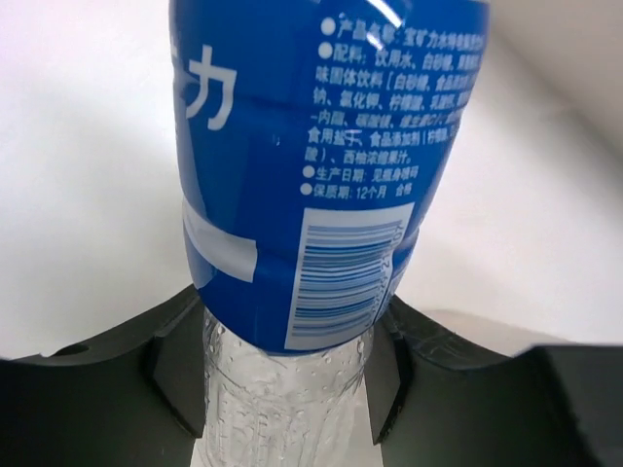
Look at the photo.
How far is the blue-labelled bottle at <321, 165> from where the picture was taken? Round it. 7 cm from the camera.
